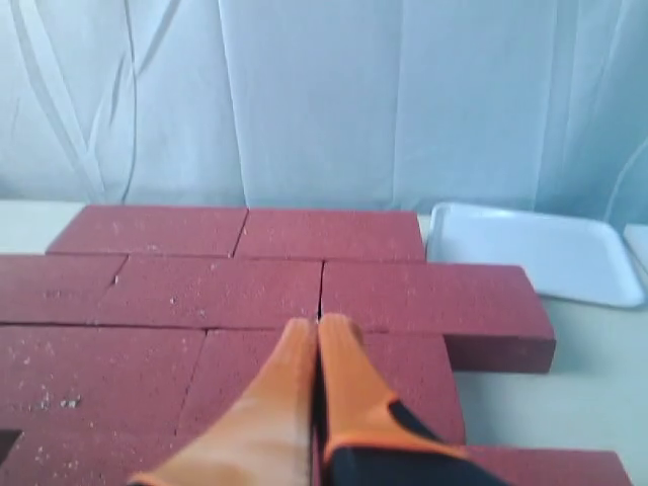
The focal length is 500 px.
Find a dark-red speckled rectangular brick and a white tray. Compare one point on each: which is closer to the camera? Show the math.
Dark-red speckled rectangular brick: at (489, 314), depth ≈ 52.3 cm
White tray: at (574, 258), depth ≈ 69.5 cm
Comparison: 52.3 < 69.5
Closer to the camera: dark-red speckled rectangular brick
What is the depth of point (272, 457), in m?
0.064
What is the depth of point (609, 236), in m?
0.728
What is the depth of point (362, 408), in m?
0.079
